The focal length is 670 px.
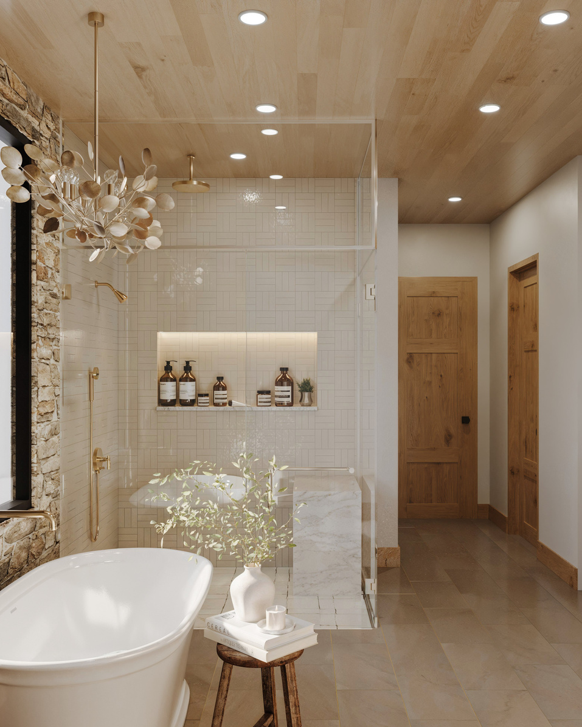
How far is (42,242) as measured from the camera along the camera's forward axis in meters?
3.37

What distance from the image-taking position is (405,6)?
7.97ft

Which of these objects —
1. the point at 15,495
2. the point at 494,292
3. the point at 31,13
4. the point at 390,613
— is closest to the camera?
the point at 31,13

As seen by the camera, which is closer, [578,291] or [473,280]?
[578,291]

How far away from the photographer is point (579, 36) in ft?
8.64

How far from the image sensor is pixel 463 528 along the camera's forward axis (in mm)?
5871

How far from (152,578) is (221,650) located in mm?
824

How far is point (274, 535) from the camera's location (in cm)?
266

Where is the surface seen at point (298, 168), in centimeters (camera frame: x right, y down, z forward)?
(4, -111, 378)

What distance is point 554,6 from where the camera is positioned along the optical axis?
2.41m

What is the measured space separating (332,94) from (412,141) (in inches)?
32.8

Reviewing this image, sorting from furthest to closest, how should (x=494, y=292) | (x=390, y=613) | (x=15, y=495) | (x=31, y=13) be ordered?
(x=494, y=292)
(x=390, y=613)
(x=15, y=495)
(x=31, y=13)

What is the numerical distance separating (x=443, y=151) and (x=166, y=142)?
1685 mm

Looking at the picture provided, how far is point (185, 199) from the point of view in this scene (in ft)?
12.2

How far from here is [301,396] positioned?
3.75m

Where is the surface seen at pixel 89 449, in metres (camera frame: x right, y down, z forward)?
(-1.09, 0.47, 3.62)

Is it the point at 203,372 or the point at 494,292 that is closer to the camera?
the point at 203,372

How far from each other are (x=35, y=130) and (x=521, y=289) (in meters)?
3.98

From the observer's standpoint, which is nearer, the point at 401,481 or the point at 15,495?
the point at 15,495

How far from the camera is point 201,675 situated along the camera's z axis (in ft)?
9.96

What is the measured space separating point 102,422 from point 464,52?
2.55m

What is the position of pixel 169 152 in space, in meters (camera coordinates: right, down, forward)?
(-0.68, -1.19, 3.78)

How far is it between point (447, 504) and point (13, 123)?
4881mm
